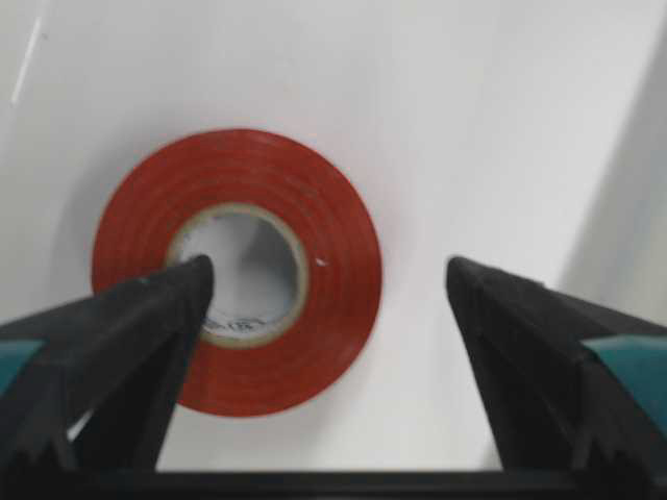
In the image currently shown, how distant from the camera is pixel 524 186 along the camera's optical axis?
185 mm

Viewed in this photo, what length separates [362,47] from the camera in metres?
0.181

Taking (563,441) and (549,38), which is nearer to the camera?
(563,441)

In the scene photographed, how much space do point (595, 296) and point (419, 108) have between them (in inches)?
2.89

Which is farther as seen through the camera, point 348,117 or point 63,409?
point 348,117

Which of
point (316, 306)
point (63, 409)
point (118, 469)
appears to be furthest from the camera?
point (316, 306)

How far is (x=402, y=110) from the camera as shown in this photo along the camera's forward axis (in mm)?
183

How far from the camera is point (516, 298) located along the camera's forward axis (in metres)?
0.124

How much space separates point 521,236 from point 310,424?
0.268 feet

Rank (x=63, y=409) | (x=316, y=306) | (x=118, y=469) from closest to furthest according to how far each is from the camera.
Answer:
(x=63, y=409) → (x=118, y=469) → (x=316, y=306)

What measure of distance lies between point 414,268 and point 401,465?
60 millimetres

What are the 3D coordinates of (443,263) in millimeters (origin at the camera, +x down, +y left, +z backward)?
(5, -34, -188)

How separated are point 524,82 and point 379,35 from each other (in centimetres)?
4.2

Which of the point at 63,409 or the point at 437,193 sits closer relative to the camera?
the point at 63,409

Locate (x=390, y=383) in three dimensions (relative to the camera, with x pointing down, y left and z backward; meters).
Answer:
(0.040, -0.020, -0.193)

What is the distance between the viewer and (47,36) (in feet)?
0.593

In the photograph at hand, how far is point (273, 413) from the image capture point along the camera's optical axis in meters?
0.172

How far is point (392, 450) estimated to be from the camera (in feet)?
0.643

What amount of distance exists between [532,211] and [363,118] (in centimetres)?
5.4

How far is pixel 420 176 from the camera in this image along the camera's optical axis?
7.29 inches

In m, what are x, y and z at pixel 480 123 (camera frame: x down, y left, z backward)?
(-0.034, -0.044, -0.183)

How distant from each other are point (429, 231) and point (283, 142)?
5.2cm

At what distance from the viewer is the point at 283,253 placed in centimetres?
18.1
